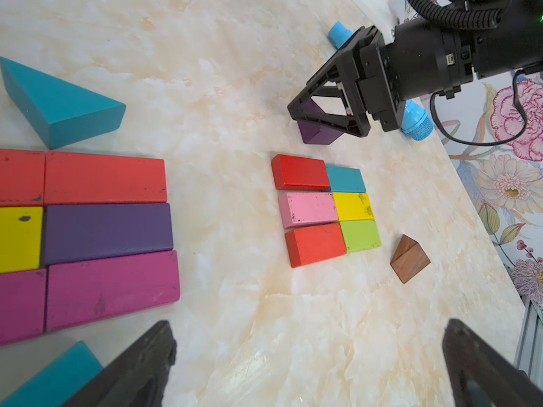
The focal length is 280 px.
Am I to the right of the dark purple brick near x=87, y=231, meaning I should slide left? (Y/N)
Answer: Y
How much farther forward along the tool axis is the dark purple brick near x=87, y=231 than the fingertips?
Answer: 2.4 inches
